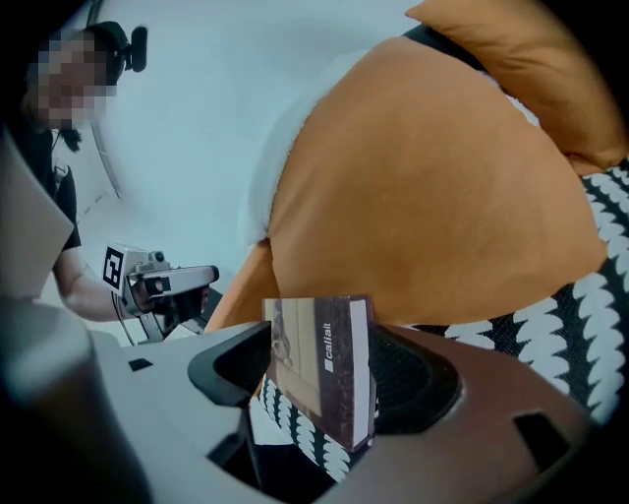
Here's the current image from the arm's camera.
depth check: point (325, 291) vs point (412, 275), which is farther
point (325, 291)

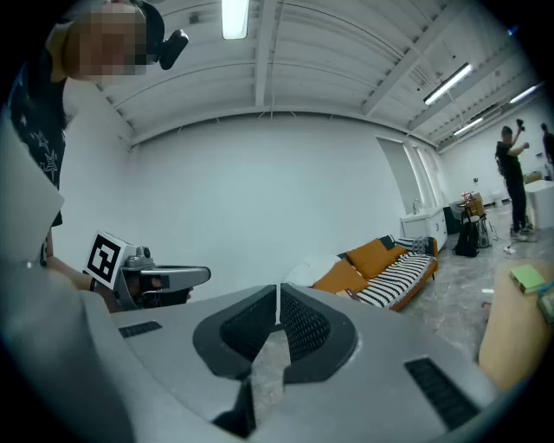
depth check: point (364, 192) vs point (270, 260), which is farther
point (364, 192)

